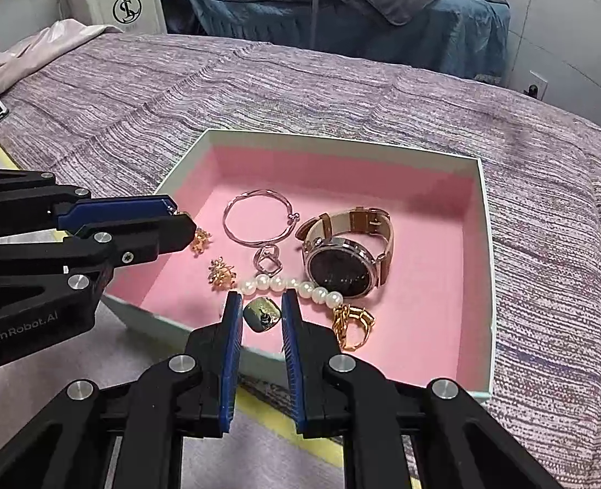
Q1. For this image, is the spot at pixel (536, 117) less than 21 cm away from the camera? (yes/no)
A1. no

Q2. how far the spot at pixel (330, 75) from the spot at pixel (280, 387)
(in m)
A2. 0.351 m

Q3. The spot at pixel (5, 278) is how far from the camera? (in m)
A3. 0.072 m

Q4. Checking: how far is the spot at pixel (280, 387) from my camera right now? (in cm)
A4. 16.4 cm

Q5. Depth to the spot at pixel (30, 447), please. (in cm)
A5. 4.2 cm

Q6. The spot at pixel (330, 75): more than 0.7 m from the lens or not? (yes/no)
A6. no

